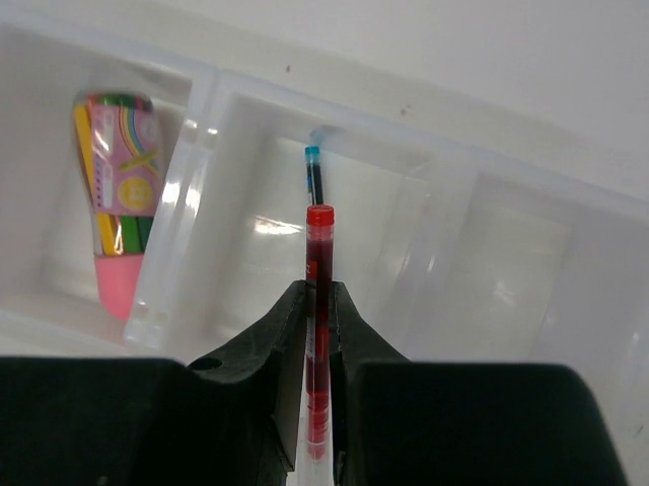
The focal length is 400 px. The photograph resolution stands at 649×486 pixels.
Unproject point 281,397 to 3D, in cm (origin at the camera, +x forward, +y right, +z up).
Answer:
(8.3, -1.1, -3.3)

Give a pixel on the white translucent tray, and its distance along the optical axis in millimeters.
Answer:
(445,218), 190 millimeters

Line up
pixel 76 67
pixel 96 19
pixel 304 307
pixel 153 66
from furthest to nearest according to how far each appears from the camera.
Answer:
pixel 96 19, pixel 76 67, pixel 153 66, pixel 304 307

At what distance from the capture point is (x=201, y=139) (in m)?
0.184

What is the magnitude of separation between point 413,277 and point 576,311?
15.6cm

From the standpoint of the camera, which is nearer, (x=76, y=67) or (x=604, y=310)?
(x=76, y=67)

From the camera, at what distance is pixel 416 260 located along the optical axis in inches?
7.47

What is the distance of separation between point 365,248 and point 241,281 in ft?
0.278

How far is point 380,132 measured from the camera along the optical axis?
7.46 inches

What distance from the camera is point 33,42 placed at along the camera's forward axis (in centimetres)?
19.5

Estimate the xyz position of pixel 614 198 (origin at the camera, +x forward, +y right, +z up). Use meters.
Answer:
(0.268, 0.191, 0.028)

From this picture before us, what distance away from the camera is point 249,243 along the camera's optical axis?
262 millimetres

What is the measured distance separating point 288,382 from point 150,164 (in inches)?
7.08

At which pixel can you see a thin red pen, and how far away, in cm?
[320, 258], 13.8 cm

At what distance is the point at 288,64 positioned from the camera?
25.9 centimetres

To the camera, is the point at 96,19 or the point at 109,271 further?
the point at 96,19

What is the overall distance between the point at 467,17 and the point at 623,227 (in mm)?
176

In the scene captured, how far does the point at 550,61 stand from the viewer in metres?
0.262

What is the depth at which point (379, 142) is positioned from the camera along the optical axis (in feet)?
0.637
